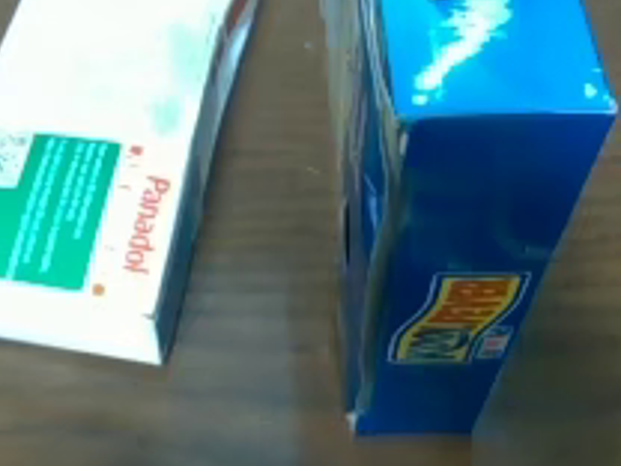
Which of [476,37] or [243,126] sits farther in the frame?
[243,126]

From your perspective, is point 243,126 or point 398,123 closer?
point 398,123

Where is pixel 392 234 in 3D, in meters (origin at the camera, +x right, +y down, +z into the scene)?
(0.011, 0.000, 0.134)

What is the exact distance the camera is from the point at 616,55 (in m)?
0.261

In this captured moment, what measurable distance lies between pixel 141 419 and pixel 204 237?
4.6cm

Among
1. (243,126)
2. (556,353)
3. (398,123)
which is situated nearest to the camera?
(398,123)

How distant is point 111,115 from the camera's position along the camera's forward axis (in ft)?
0.664

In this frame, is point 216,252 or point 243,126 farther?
point 243,126

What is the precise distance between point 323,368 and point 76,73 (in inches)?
3.26

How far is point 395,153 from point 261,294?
0.322 ft

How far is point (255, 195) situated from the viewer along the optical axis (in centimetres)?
22.7

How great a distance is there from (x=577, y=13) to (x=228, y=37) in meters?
0.120

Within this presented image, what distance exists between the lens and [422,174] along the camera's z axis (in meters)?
0.121

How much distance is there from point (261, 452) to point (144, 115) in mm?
74

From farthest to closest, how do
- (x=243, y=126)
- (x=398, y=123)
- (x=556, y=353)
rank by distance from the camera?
(x=243, y=126) → (x=556, y=353) → (x=398, y=123)

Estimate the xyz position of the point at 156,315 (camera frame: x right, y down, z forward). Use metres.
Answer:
(-0.030, 0.016, 0.184)

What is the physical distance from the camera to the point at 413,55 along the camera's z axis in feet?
0.384

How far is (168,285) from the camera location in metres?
0.192

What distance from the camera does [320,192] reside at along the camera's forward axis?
23.0 cm

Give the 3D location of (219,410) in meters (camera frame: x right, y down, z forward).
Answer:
(-0.019, 0.037, 0.197)

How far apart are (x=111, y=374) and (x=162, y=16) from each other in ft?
0.266

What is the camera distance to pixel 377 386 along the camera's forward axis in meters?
0.175

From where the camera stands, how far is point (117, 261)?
0.185 meters
